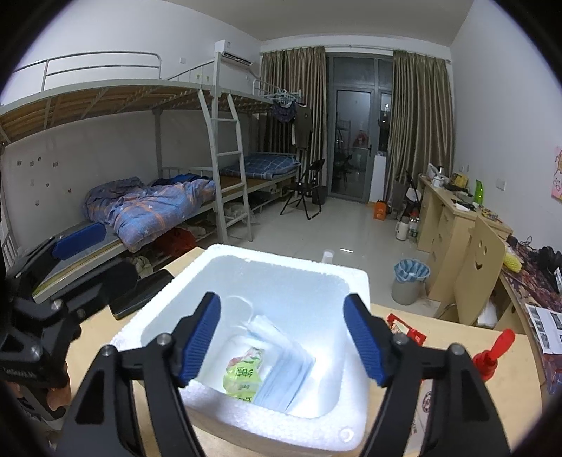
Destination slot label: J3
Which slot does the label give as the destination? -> The label gives slot J3 as the destination.
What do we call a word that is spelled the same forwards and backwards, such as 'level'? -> It is called a palindrome.
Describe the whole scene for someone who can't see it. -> A black gripper with blue pads reaches over a wooden table holding an open white foam box with a few items inside. Behind it is a dormitory-style room with metal bunk beds on the left and wooden desks on the right. Long curtains hang on either side of a glass door at the back.
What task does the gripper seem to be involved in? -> Packing or unpacking a box
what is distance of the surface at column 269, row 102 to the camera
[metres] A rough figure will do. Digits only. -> 2.21
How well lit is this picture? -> The room is evenly and brightly lit, with most things easy to make out.
